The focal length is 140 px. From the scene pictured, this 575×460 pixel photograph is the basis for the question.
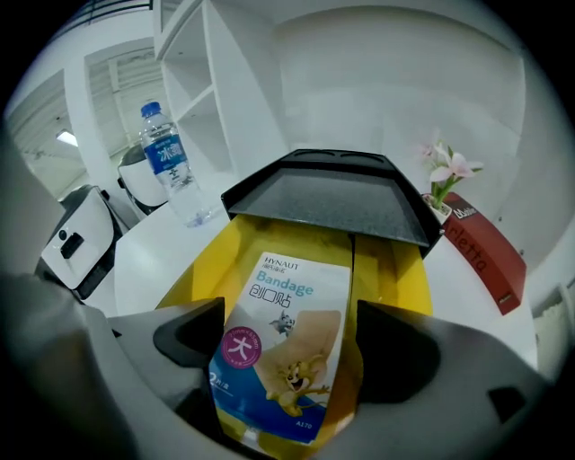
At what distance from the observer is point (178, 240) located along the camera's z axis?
8.34 inches

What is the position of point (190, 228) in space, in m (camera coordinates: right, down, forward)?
(-0.194, -0.002, 0.233)

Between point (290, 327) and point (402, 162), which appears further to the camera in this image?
point (402, 162)

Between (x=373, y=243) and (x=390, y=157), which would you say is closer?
(x=373, y=243)

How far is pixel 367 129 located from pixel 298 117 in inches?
8.88

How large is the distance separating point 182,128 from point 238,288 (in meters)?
0.54

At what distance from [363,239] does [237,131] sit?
31.7 centimetres

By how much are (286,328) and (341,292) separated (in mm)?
55

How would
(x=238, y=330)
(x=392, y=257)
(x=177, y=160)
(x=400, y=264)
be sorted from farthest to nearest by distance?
(x=177, y=160)
(x=392, y=257)
(x=400, y=264)
(x=238, y=330)

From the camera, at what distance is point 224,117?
0.679 ft

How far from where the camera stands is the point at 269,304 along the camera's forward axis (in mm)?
106

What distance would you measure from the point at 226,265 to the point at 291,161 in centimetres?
19.2

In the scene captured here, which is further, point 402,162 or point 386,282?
point 402,162

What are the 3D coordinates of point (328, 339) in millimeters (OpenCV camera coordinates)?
(29, 81, 82)

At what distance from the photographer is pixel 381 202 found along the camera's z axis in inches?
5.14

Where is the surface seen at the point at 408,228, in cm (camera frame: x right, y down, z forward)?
(10.7, -0.1, 9.8)

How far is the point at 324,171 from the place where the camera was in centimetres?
20.2

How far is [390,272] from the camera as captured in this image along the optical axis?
0.409 ft

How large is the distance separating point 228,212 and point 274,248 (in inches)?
2.62

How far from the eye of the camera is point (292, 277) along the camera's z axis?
123 millimetres

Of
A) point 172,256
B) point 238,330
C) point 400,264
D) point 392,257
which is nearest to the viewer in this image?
point 238,330

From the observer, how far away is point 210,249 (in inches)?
4.62

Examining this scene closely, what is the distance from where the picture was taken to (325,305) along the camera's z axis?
3.95 inches
